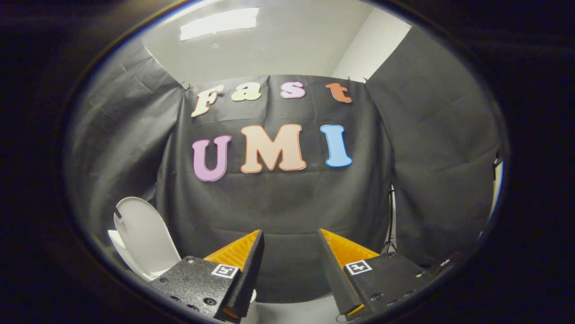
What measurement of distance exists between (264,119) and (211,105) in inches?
20.92

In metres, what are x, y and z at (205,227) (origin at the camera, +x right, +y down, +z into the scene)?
(-0.508, 0.427, 0.667)

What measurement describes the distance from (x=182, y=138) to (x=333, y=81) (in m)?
1.389

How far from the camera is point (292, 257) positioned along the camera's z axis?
0.633m

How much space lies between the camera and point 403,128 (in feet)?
2.517

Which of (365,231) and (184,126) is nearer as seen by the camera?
(365,231)

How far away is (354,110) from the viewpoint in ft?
3.203

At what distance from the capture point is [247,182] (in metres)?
0.762

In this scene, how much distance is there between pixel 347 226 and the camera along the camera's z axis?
2.325 feet

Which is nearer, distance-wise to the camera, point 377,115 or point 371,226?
point 371,226

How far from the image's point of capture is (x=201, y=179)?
76.1cm

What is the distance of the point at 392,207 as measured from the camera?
0.822m

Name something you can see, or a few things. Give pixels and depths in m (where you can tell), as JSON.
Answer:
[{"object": "white toilet lid", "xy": [143, 236]}, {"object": "thin stand", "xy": [390, 225], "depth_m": 0.803}]

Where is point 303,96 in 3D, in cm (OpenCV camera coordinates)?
(8.7, -58.2, 95.1)

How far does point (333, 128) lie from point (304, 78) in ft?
2.043

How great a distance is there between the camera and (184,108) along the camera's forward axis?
981 mm

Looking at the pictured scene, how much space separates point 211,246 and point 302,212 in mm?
609
